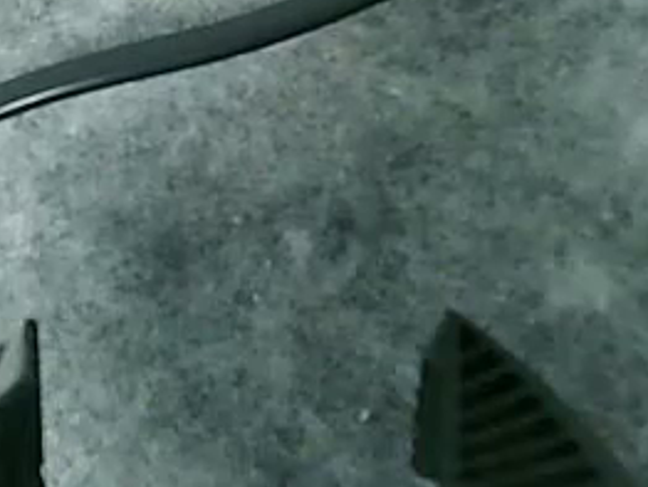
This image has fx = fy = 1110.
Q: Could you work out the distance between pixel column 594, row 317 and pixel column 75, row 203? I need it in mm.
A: It's about 66 millimetres.
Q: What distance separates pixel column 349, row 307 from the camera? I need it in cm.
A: Close to 14.2 centimetres.
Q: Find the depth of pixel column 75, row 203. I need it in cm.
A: Roughly 14.5 centimetres from the viewpoint.
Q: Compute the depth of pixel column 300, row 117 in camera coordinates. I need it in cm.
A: 14.3 centimetres from the camera.
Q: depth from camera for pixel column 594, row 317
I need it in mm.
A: Roughly 139 millimetres from the viewpoint.
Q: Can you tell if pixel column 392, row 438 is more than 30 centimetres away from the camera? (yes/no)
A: No.
